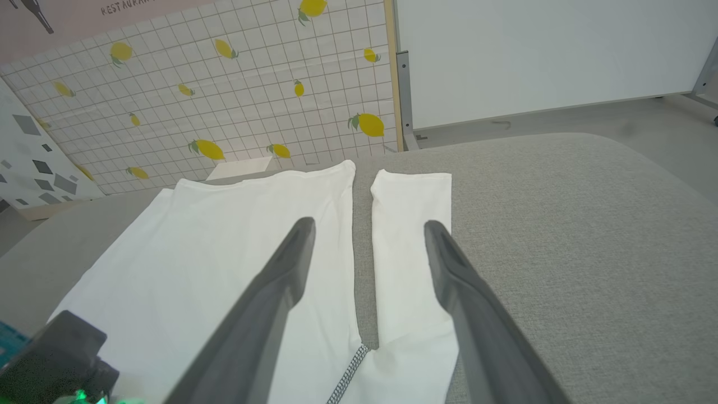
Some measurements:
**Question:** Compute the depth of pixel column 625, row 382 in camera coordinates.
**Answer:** approx. 17.6 centimeters

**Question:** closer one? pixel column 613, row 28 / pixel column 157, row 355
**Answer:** pixel column 157, row 355

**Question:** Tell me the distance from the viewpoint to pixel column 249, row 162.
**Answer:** approx. 101.9 centimeters

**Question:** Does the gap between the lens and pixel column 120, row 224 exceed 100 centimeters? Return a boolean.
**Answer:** false

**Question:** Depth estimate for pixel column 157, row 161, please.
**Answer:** approx. 105.4 centimeters

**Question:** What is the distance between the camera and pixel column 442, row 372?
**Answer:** approx. 19.8 centimeters

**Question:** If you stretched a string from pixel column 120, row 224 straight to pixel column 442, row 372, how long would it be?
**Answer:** approx. 50.9 centimeters

